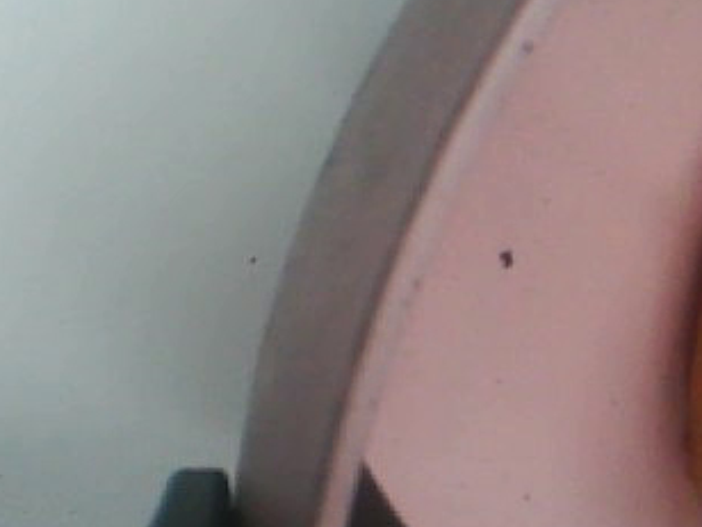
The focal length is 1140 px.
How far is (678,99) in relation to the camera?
139 millimetres

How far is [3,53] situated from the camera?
196mm

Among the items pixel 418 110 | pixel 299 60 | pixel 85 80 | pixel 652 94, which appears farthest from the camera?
pixel 299 60

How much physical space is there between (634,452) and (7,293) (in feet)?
0.378

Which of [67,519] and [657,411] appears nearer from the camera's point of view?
[657,411]

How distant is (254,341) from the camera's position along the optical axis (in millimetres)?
247

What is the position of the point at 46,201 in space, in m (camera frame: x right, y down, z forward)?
(-0.056, -0.011, 0.207)

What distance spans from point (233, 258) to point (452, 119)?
15.5 centimetres

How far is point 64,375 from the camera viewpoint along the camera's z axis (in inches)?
8.62

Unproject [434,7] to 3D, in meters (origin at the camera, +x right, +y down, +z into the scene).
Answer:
(0.007, -0.022, 0.098)

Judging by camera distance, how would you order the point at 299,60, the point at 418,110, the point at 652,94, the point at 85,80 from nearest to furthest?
the point at 418,110 → the point at 652,94 → the point at 85,80 → the point at 299,60

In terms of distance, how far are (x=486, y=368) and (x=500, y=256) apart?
0.013 metres

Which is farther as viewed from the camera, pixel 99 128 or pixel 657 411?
pixel 99 128

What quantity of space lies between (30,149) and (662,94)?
11.5cm

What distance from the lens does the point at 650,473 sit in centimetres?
15.4

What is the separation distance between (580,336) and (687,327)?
0.064 feet

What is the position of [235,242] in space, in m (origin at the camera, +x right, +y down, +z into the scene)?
(-0.024, -0.004, 0.237)

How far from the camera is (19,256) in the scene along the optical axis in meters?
0.206

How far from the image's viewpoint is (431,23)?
9.7 cm

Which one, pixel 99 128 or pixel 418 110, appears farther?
pixel 99 128

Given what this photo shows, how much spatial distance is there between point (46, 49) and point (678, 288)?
0.116 metres

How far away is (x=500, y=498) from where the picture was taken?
0.139 meters

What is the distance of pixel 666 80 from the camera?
13.6 centimetres
